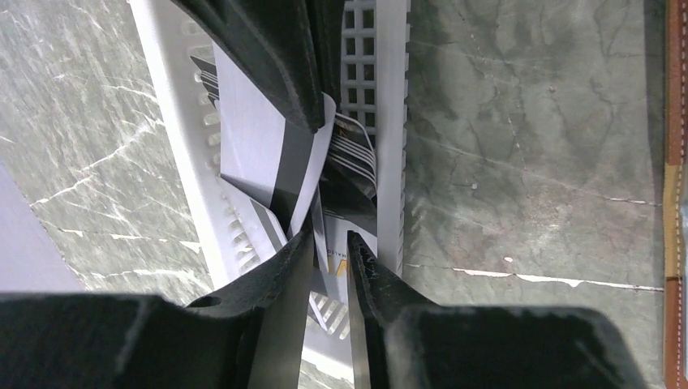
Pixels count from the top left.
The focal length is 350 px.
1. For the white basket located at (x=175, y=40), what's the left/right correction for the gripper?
60 millimetres to the left
